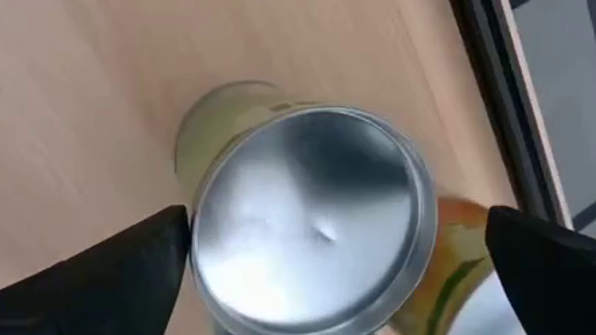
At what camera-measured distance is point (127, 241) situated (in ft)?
0.276

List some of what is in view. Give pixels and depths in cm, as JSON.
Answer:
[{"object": "silver-topped can", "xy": [314, 225], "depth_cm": 11.9}]

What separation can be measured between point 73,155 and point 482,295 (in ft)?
0.545

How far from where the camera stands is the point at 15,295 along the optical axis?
64mm

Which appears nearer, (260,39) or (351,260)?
(351,260)

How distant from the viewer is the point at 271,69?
19.9cm

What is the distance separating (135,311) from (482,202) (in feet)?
0.868

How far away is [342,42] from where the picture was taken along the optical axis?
0.206m

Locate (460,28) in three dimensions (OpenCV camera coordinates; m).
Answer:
(0.101, -0.086, 0.266)

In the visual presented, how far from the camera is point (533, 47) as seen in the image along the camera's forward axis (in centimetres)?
122.2

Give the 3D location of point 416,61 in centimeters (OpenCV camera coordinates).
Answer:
(6.1, -5.5, 22.1)

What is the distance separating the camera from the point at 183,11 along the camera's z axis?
0.182 m

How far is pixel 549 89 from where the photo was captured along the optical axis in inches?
50.14

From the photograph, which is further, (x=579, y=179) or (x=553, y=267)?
(x=579, y=179)

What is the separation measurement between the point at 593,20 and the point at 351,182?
4.927ft

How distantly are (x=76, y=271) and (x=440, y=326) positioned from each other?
113 mm

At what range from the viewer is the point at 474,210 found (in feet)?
0.577

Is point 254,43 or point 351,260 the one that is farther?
point 254,43
